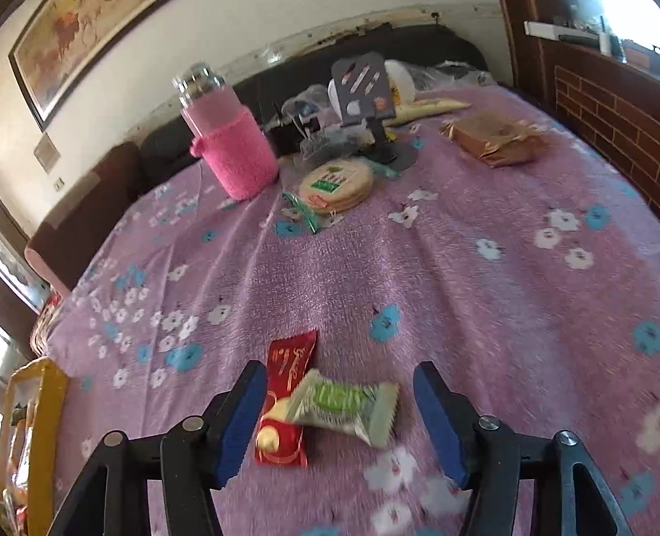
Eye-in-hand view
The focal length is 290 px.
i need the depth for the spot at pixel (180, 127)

I'd say 127.1 cm.

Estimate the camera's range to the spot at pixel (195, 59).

About 116.7 cm from the camera.

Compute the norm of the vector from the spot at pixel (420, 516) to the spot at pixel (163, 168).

roughly 171.7 cm

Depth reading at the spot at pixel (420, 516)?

Estimated at 8.9 cm.

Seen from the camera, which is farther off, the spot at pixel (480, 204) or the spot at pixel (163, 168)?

My answer is the spot at pixel (163, 168).

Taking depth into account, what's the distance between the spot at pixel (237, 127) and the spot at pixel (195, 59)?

Close to 146.6 cm.

